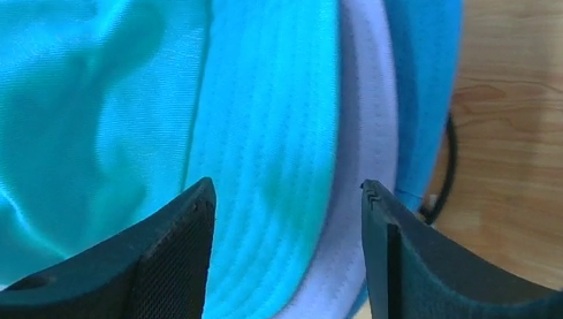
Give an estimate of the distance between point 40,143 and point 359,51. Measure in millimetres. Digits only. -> 107
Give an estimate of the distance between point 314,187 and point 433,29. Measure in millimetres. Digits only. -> 73
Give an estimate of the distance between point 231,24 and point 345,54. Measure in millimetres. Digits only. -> 42
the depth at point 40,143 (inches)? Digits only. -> 6.2
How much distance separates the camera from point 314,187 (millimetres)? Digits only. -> 167
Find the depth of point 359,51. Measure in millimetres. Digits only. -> 167
